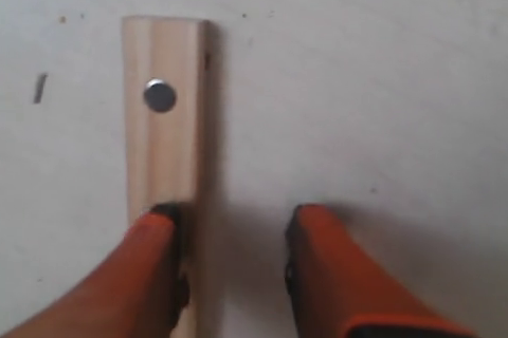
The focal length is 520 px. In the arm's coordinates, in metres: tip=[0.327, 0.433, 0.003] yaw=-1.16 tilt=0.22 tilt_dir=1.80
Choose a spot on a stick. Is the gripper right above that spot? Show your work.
Stick: at (163, 115)
Spot straight below the gripper: (238, 242)
Offset right in the picture ≈ -0.016 m
Offset up in the picture ≈ 0.031 m
Picture right, in the arm's axes = (cos(yaw), sin(yaw)) = (cos(-1.16), sin(-1.16)) = (0.399, -0.917)
Picture up, in the arm's axes = (-sin(yaw), cos(yaw)) = (0.917, 0.399)
Move = offset right × picture right + offset up × picture up = -0.016 × (0.399, -0.917) + 0.031 × (0.917, 0.399) = (0.022, 0.027) m
Target = tip + move = (0.327, 0.433) + (0.022, 0.027) = (0.349, 0.460) m
Length of the move = √(0.022² + 0.027²) = 0.035 m
Lined up (within 0.02 m)? 0.035 ≥ 0.02, so no
